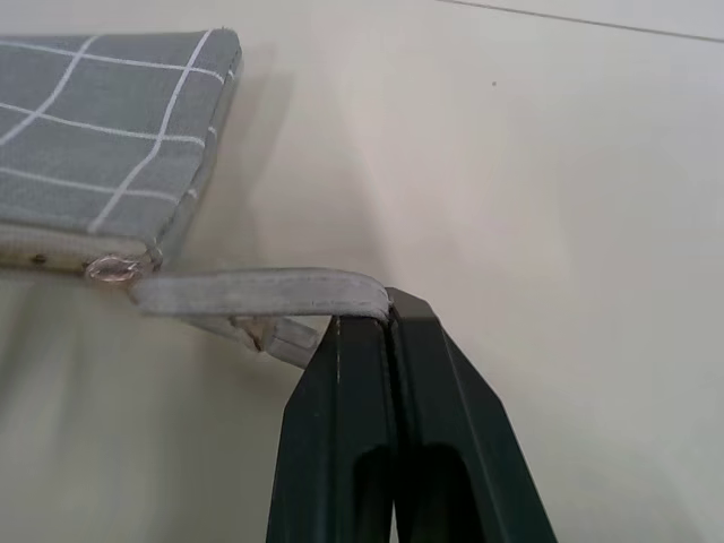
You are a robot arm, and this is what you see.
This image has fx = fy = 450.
(1) From the camera's viewpoint, is the surface at (380, 221) closer in than the grey pull strap @ (255, 290)? Return JSON.
Solution: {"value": false}
(2) Are the camera and the surface at (285, 281) separated by more than 4cm? Return JSON.
Solution: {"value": true}
(3) I want to know how far the surface at (406, 412) is from the camera. In cm, please. Roughly is fine. Return JSON.
Solution: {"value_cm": 6}
(4) From the camera, how far is the surface at (217, 275) in cm? Roughly is fine. Return JSON.
Solution: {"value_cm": 8}
(5) Compute the norm of the vector from the grey pull strap @ (255, 290) to the surface at (428, 327). In cm, please. Roughly is fine. Return JSON.
Solution: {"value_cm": 3}
(6) How far apart are the surface at (406, 412) and the surface at (306, 273) in real space, point to point in cm? Roughly is fine. Return JSON.
Solution: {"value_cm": 3}
(7) Work out how far the surface at (428, 327) is from the camera's viewpoint. In cm, please. Roughly is fine. Return JSON.
Solution: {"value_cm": 7}
(8) Looking at this photo, what's the depth of the surface at (306, 273) in cm? Roughly is fine. Return JSON.
Solution: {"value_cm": 8}
